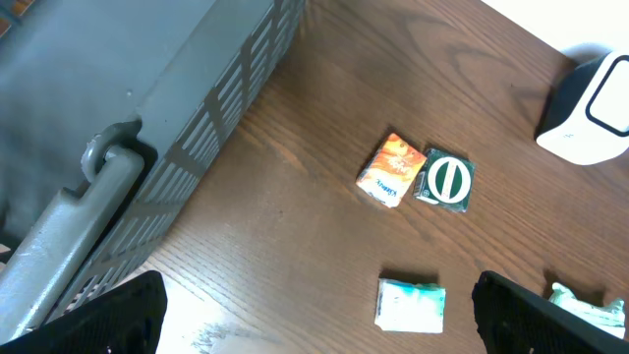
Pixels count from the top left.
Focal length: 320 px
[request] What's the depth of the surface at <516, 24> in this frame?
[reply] about 0.466 m
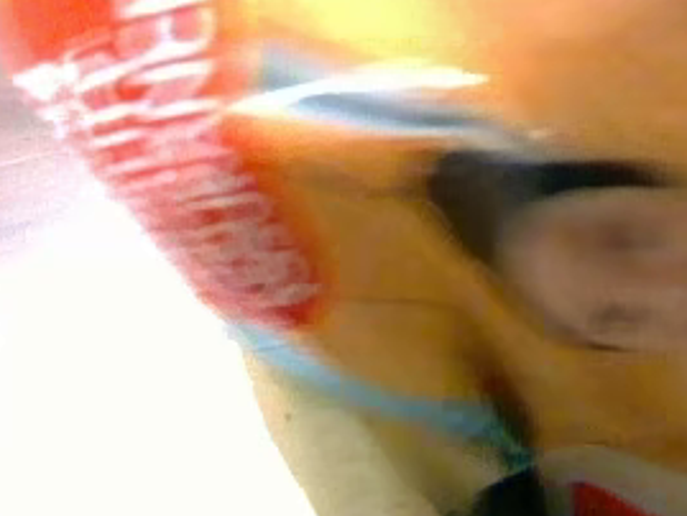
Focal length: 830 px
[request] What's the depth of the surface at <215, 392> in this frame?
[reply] about 0.106 m
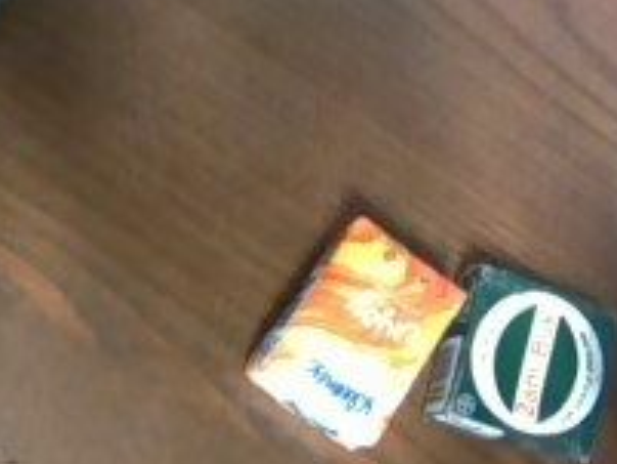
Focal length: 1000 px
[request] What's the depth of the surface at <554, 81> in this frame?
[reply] about 0.473 m
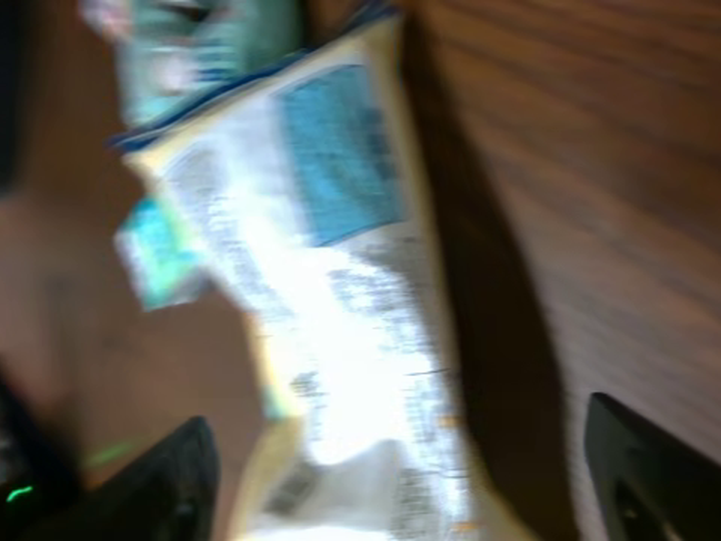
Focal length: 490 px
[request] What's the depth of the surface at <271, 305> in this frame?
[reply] about 0.191 m
